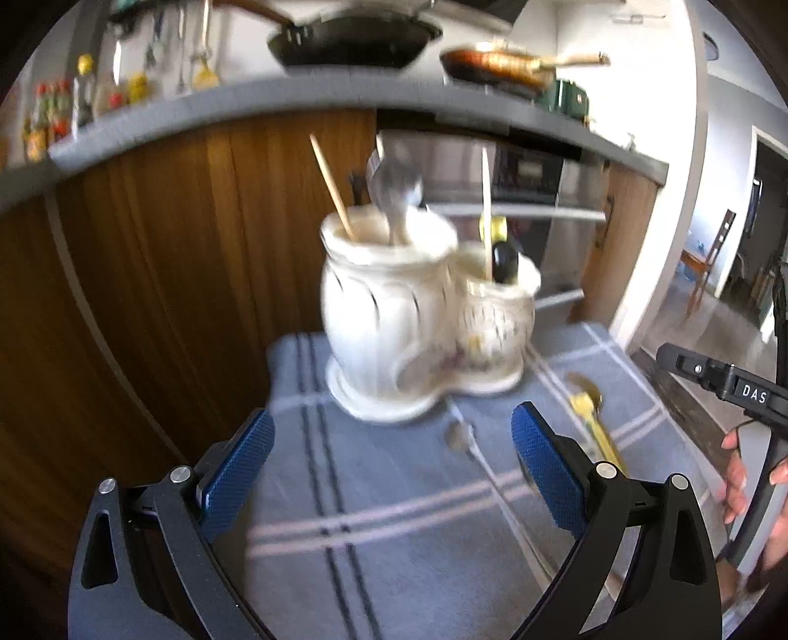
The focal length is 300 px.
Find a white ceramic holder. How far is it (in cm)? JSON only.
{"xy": [417, 325], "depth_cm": 17.8}
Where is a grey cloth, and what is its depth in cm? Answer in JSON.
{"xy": [373, 532], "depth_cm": 17.0}
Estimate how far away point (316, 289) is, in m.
0.439
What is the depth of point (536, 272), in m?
0.224
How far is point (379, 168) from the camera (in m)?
0.185
